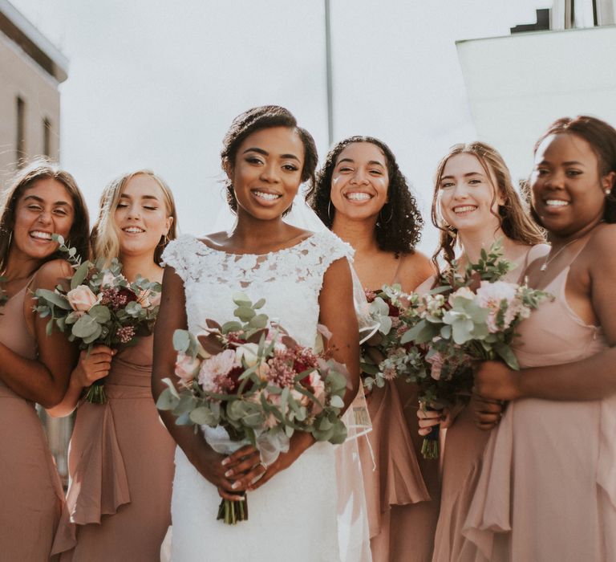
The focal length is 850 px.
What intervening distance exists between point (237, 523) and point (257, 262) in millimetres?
959

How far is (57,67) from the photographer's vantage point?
361 inches

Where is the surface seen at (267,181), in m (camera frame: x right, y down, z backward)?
(-0.16, -0.38, -3.27)

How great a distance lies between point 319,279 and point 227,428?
0.70 metres

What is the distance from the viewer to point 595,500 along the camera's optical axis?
2.97m

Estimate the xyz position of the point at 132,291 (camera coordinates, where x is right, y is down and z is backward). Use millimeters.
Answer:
(-853, 49, -4141)

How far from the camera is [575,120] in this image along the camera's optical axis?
10.9ft

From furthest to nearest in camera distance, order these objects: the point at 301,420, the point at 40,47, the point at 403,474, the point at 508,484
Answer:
the point at 40,47 → the point at 403,474 → the point at 508,484 → the point at 301,420

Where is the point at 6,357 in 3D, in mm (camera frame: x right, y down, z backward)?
(-1385, 352, -3910)

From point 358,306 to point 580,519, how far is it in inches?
46.7

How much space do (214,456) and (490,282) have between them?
1.27 m

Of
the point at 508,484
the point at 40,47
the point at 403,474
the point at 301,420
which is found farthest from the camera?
the point at 40,47

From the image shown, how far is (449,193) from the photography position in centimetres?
426

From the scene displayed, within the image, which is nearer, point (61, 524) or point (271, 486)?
point (271, 486)

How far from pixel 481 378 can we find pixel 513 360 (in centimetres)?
15

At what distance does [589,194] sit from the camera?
324cm

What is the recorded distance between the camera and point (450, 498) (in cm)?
373

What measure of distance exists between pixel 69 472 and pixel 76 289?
38.0 inches

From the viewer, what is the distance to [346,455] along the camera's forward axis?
3.68m

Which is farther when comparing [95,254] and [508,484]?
[95,254]

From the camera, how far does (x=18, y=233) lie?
4277 millimetres

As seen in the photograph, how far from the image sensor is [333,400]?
2.77 m
